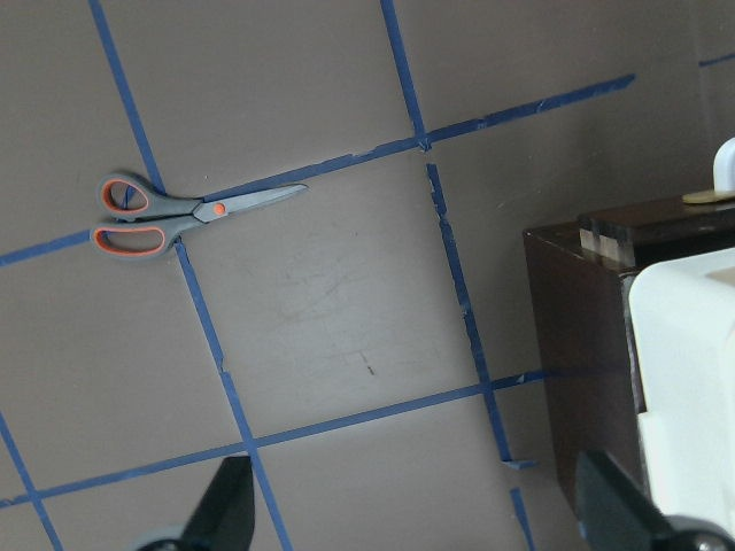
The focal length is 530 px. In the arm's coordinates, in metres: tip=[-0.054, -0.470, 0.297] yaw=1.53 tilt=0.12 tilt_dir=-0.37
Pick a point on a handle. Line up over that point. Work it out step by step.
Handle: pixel (167, 229)
Going straight down, the gripper lands at: (398, 267)
Offset right in the picture ≈ -0.195 m
Offset up in the picture ≈ 0.035 m
Picture right, in the arm's axes = (cos(yaw), sin(yaw)) = (cos(1.53), sin(1.53)) = (0.041, 0.999)
Picture up, in the arm's axes = (-sin(yaw), cos(yaw)) = (-0.999, 0.041)
Move = offset right × picture right + offset up × picture up = -0.195 × (0.041, 0.999) + 0.035 × (-0.999, 0.041) = (-0.043, -0.193) m
New position = tip + move = (-0.054, -0.470) + (-0.043, -0.193) = (-0.097, -0.663) m
Length of the move = √((-0.043)² + (-0.193)²) = 0.198 m
Lined up before moving (within 0.02 m)? 0.198 ≥ 0.02, so no
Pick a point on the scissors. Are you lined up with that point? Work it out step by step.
Scissors: pixel (126, 195)
Going straight down, the gripper lands at: (398, 267)
Offset right in the picture ≈ -0.229 m
Offset up in the picture ≈ 0.064 m
Picture right, in the arm's axes = (cos(yaw), sin(yaw)) = (cos(1.53), sin(1.53)) = (0.041, 0.999)
Picture up, in the arm's axes = (-sin(yaw), cos(yaw)) = (-0.999, 0.041)
Move = offset right × picture right + offset up × picture up = -0.229 × (0.041, 0.999) + 0.064 × (-0.999, 0.041) = (-0.073, -0.226) m
New position = tip + move = (-0.054, -0.470) + (-0.073, -0.226) = (-0.127, -0.696) m
Length of the move = √((-0.073)² + (-0.226)²) = 0.237 m
Lined up (within 0.02 m)? 0.237 ≥ 0.02, so no
